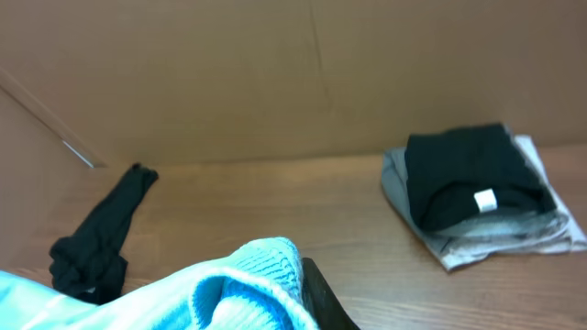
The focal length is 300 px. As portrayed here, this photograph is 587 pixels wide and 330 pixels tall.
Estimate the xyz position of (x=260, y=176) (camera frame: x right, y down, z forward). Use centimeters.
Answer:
(-8.8, 3.7, 85.3)

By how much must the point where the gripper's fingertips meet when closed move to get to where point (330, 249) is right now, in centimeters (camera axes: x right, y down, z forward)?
(8.8, 15.4, 55.8)

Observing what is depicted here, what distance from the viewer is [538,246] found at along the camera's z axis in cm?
53.5

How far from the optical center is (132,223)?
0.851 m

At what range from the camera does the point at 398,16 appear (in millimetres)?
539

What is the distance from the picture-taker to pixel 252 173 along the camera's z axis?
0.866 metres

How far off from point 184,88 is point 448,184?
2.029 ft

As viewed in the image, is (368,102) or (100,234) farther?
(100,234)

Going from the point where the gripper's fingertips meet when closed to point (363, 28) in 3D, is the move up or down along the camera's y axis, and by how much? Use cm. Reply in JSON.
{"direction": "up", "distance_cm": 29.2}

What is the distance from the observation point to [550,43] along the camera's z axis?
53.6 centimetres

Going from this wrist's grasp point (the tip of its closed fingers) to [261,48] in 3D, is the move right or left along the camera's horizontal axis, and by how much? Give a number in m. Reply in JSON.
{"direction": "left", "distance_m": 0.060}

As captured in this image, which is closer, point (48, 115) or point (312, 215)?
point (312, 215)

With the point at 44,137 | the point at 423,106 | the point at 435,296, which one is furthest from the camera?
the point at 44,137

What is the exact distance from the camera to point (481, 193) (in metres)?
0.480

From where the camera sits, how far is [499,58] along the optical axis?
22.35 inches

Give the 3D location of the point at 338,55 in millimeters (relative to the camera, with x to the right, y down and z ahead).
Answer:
(99, -223, 612)

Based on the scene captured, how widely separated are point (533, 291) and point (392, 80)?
0.467 m

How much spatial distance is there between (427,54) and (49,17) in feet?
2.616

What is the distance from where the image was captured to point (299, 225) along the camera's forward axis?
71.4 cm

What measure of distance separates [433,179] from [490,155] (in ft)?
0.363

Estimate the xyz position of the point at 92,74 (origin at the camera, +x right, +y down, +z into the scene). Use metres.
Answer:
(-0.497, -0.223, 0.738)

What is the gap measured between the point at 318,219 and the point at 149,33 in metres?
0.557

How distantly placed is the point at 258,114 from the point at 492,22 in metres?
0.518

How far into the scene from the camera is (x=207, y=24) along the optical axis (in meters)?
0.598

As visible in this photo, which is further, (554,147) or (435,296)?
(554,147)

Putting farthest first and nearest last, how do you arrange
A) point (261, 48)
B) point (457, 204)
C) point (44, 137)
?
point (44, 137) → point (261, 48) → point (457, 204)

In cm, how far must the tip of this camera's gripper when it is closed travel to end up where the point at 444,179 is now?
50.8
